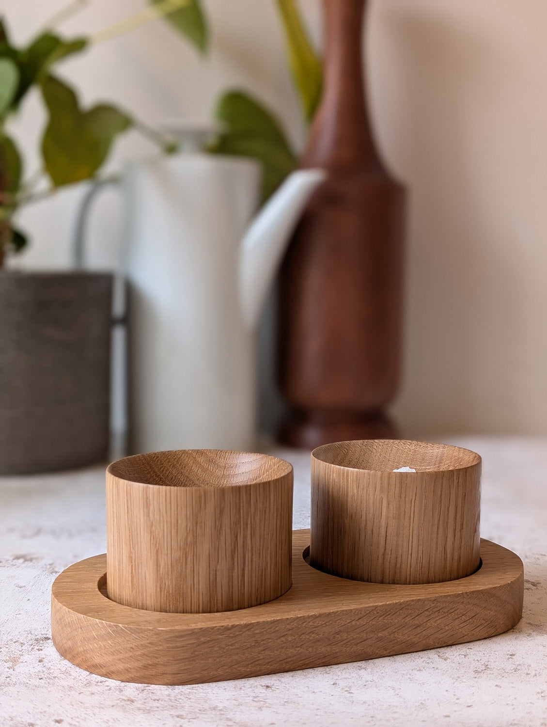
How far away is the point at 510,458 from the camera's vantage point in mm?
708

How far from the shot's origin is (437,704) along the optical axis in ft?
0.88

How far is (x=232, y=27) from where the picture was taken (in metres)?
0.79

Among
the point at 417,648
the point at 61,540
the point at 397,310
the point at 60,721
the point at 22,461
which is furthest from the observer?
the point at 397,310

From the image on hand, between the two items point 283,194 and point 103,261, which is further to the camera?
point 103,261

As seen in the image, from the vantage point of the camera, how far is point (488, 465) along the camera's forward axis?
2.21 feet

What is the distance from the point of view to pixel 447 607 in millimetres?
306

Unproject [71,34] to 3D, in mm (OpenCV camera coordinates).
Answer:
(-205, -334, 777)

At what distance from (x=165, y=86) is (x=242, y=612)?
64 cm

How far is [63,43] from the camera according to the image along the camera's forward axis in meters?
0.62

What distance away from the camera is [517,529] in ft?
1.58

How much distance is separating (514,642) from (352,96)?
54cm

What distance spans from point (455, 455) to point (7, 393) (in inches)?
15.3

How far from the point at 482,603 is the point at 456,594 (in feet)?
0.05

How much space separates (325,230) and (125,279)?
0.19 m

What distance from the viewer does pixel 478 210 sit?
32.1 inches

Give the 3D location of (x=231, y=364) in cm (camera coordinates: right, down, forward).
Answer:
(-4, 0, 68)

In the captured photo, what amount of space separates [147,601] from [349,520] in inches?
3.5

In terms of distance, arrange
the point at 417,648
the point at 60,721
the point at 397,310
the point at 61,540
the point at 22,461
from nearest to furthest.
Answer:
1. the point at 60,721
2. the point at 417,648
3. the point at 61,540
4. the point at 22,461
5. the point at 397,310

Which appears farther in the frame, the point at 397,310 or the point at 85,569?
the point at 397,310

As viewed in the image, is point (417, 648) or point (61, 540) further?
point (61, 540)

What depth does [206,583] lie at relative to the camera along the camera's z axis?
287mm

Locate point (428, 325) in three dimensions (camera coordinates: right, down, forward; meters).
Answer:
(0.17, -0.04, 0.83)
